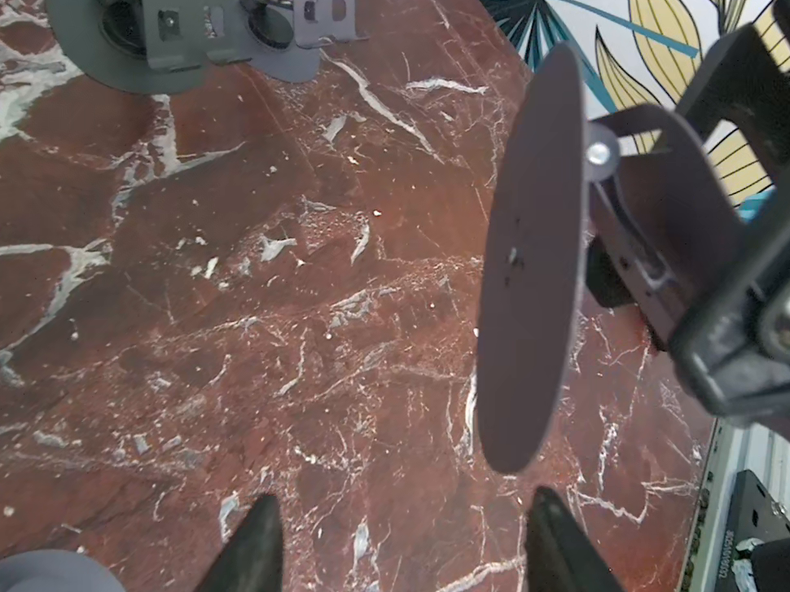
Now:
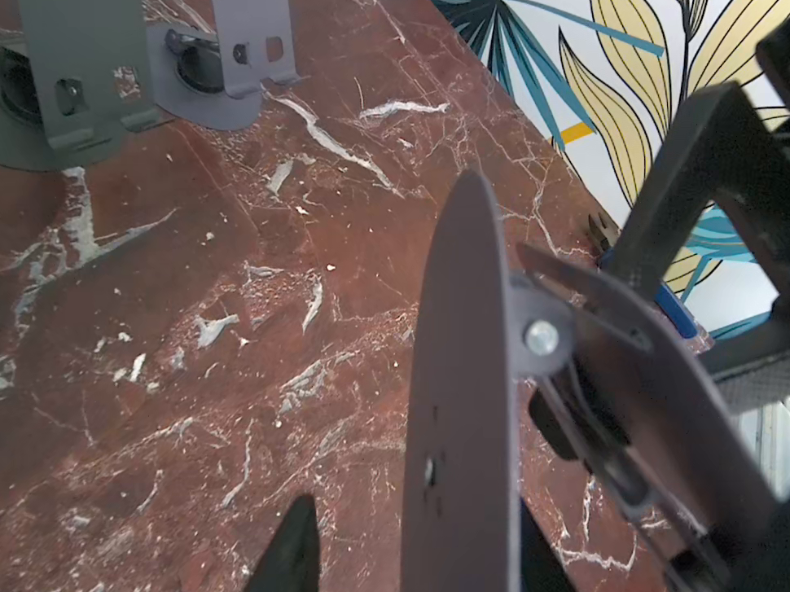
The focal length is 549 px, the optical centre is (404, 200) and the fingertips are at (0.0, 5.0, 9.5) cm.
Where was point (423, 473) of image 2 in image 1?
[508, 258]
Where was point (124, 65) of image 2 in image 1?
[213, 5]
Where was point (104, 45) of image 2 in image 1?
out of view
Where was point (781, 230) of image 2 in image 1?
[782, 139]
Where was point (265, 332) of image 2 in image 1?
[319, 258]
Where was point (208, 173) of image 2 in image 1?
[273, 117]
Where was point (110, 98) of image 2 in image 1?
[199, 33]
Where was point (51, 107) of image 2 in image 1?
[153, 32]
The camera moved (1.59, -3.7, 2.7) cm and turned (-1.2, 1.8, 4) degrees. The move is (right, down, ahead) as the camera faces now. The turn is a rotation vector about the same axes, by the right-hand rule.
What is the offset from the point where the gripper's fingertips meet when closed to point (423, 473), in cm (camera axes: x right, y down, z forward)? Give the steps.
In image 1: (508, 258)
Lens distortion: small
Without the rotation = (508, 258) rotated by (1.2, -1.8, -4) degrees = (493, 239)
Shift in y = 239 - 473 = -234 px
Pixels from centre = 239 - 200 = 39 px
Depth = (focal length × move down - pixels from centre × move ahead) / shift = (549 × (-3.7) - 39 × 2.7) / (-234) = (-2031.3 - 105.3) / (-234) = -2136.6 / (-234) = 9.1 cm
Right of the camera ≈ 0.3 cm
Down from the camera ≈ 4.3 cm
From the fingertips = (right, down, depth) - fingertips = (0.3, 4.3, 9.1) - (0.0, 5.0, 9.5) = (0.3, -0.7, -0.4) cm
Between the fingers? yes
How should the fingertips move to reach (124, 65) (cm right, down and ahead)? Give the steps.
In image 1: (213, 5)
Lens distortion: small, but non-square pixels can throw off triangulation
Estimated depth ≈ 26.7 cm
Right of the camera ≈ -13.6 cm
Down from the camera ≈ -6.2 cm
From the fingertips = (right, down, depth) - fingertips = (-13.6, -6.2, 26.7) - (0.0, 5.0, 9.5) = (-13.6, -11.2, 17.2) cm
Between the fingers? no
